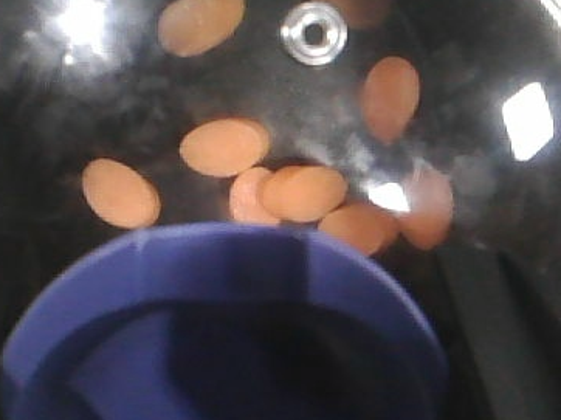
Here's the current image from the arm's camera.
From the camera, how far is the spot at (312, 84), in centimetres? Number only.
22.2
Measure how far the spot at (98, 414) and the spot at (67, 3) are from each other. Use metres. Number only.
0.140
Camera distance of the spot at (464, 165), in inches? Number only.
8.4
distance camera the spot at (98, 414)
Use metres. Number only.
0.096
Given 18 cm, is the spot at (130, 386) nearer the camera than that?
Yes.
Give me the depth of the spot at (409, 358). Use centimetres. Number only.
9.4
